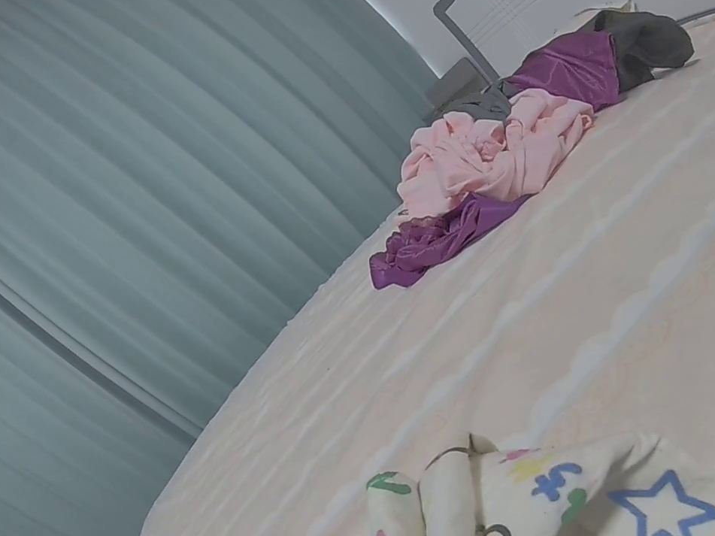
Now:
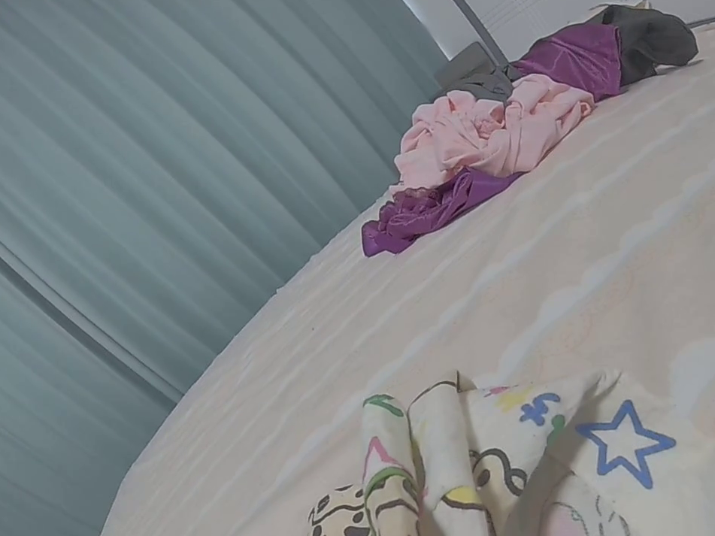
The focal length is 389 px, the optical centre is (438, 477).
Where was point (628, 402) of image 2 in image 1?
[669, 472]
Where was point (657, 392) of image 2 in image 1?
[704, 459]
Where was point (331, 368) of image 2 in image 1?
[351, 414]
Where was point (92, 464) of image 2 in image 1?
[114, 501]
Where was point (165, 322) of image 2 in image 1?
[177, 359]
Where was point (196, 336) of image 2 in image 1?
[209, 370]
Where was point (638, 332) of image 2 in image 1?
[681, 386]
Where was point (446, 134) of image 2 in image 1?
[448, 159]
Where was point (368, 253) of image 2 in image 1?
[378, 286]
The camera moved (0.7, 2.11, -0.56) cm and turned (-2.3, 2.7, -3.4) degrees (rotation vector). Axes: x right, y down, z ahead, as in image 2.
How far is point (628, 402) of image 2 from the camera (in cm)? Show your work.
Same point in image 1: (669, 472)
Lens distortion: too large to triangulate
Depth by eye ≈ 11.4 cm
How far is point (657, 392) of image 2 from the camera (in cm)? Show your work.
Same point in image 1: (704, 459)
Lens distortion: too large to triangulate
Depth by eye ≈ 10.9 cm
